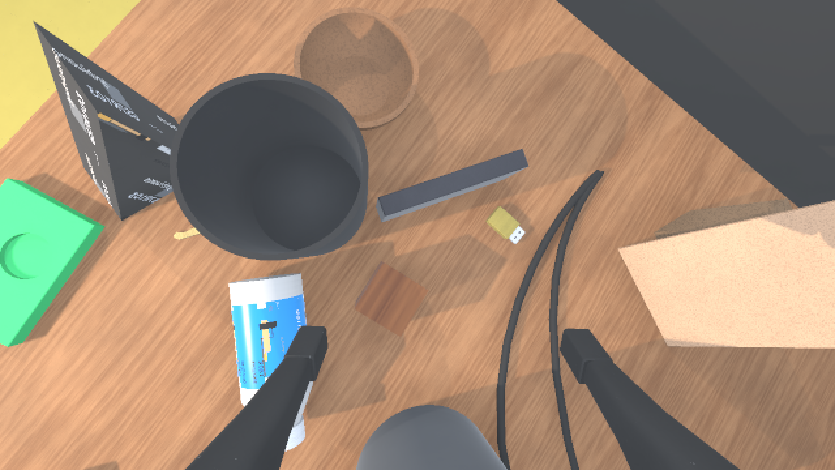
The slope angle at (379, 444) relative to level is 88°.
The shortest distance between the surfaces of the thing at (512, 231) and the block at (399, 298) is 8.1 cm.
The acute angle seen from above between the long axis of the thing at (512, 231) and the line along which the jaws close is 40°.
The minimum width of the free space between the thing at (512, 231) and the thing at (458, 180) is 2.1 cm.
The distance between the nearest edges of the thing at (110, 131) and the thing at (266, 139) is 3.3 cm.
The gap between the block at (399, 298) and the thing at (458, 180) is 3.2 cm.
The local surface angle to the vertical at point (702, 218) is 0°.
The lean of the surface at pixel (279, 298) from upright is 57°.
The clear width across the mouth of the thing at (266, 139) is 8.9 cm.
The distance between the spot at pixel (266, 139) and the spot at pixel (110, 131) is 8.7 cm.
